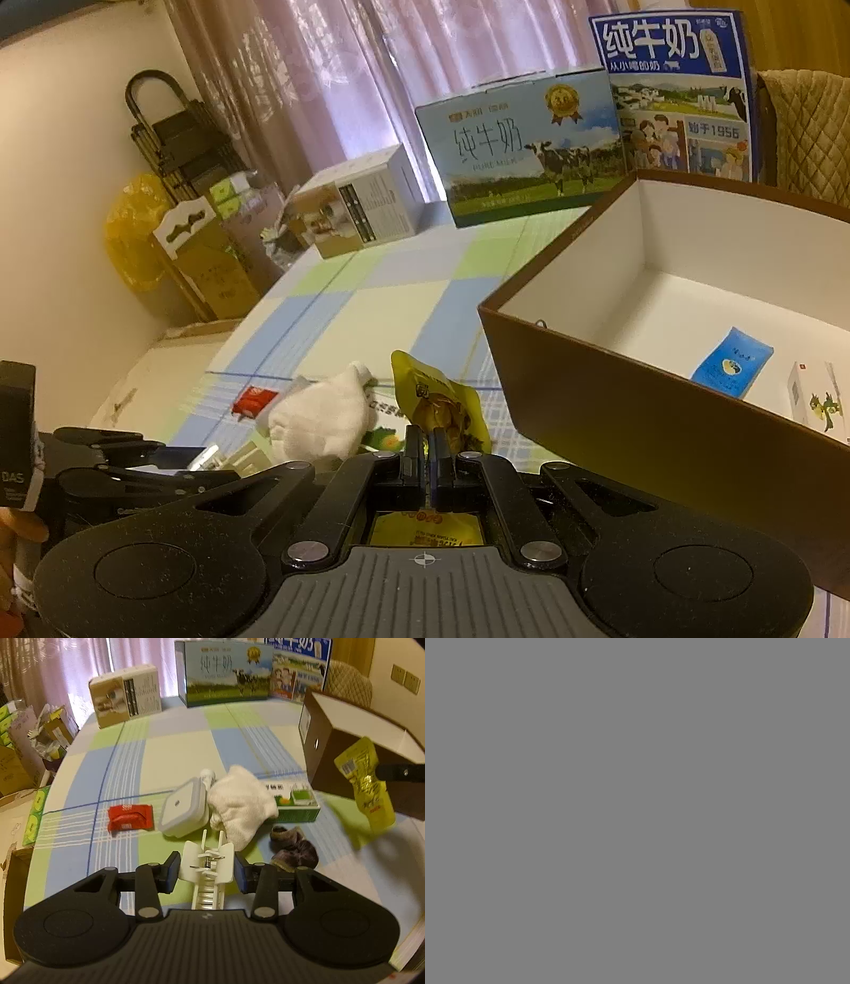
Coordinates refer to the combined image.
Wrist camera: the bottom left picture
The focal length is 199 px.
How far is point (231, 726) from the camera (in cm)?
44.1
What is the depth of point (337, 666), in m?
0.524
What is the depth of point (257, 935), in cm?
4.9
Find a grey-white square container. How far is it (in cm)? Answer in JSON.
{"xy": [184, 808], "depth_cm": 22.2}
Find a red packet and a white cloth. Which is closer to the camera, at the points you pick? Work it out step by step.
Red packet: pixel (130, 818), depth ~ 24.7 cm
White cloth: pixel (239, 803), depth ~ 20.1 cm
Comparison: 20.1 < 24.7
Closer: white cloth
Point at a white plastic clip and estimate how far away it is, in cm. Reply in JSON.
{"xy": [207, 864], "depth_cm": 14.9}
